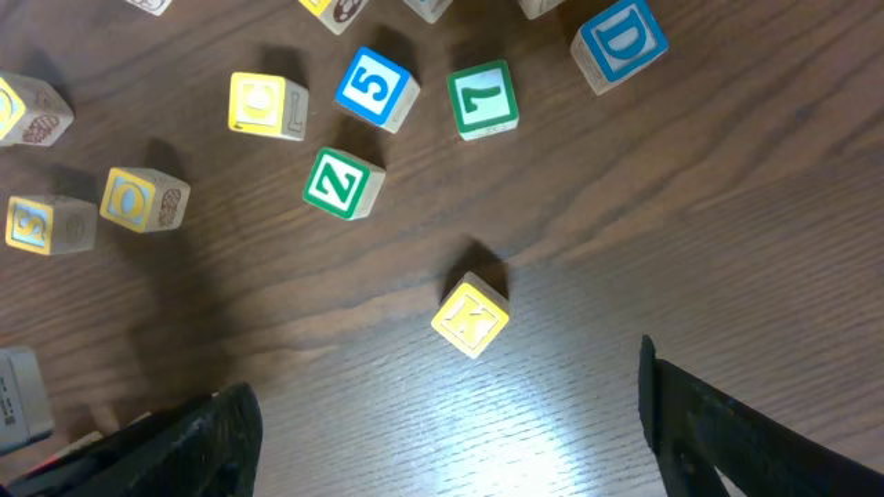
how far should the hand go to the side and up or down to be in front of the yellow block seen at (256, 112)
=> left: 3.8 in; up: 1.5 in
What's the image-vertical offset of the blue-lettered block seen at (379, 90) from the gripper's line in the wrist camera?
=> up: 1.9 in
